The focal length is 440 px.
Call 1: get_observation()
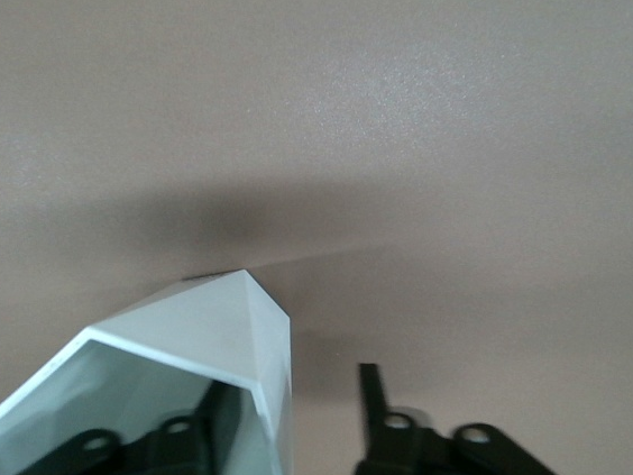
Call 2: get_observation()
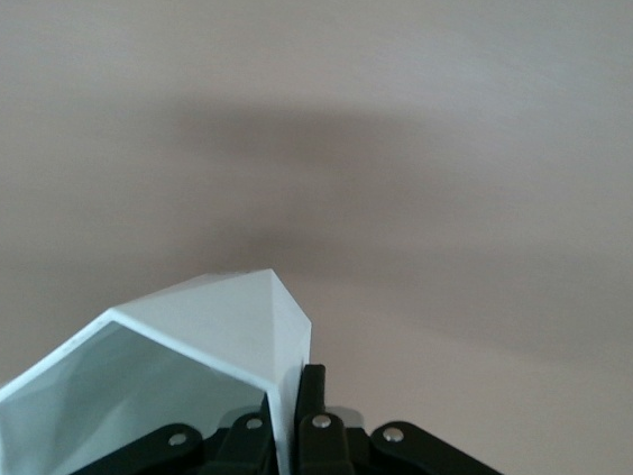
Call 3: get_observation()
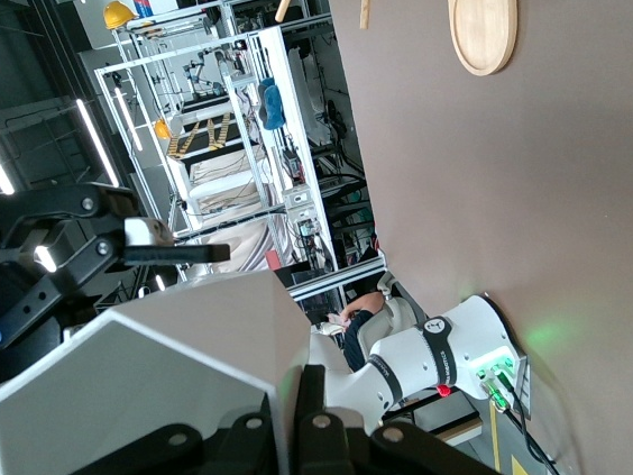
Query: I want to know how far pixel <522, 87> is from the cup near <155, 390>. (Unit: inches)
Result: 21.8
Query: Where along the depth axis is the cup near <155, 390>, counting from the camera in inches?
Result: 6.4
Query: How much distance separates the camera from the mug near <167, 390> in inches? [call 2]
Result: 6.8
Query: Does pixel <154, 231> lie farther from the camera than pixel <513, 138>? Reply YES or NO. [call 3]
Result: NO.
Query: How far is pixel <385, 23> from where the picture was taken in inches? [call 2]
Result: 9.9
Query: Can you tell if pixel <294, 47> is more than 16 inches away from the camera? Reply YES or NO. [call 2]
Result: NO.
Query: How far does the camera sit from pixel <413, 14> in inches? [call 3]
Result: 29.4
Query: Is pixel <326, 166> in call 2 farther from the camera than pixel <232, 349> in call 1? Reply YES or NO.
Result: YES.
